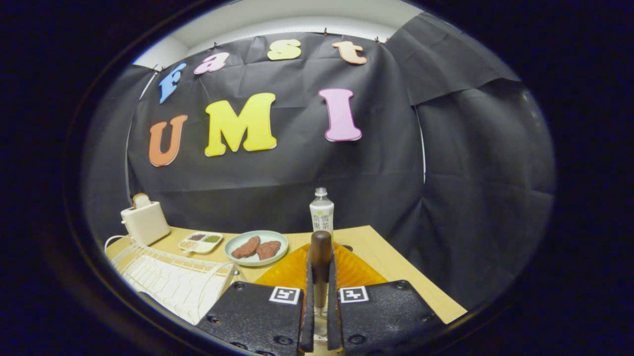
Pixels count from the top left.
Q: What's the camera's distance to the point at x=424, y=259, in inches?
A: 25.3 inches
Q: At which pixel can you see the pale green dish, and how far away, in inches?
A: x=233, y=247, 16.3 inches
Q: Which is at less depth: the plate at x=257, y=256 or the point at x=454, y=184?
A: the plate at x=257, y=256
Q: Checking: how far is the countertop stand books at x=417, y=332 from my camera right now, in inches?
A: I don't see the countertop stand books anywhere in the frame.
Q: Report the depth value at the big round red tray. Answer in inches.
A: I can't answer that: there isn't a big round red tray in the photo.
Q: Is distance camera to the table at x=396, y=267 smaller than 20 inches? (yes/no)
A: yes
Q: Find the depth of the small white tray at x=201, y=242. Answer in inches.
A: 16.4 inches
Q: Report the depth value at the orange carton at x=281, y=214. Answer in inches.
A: I'd need a view that shows the orange carton, and this one doesn't.
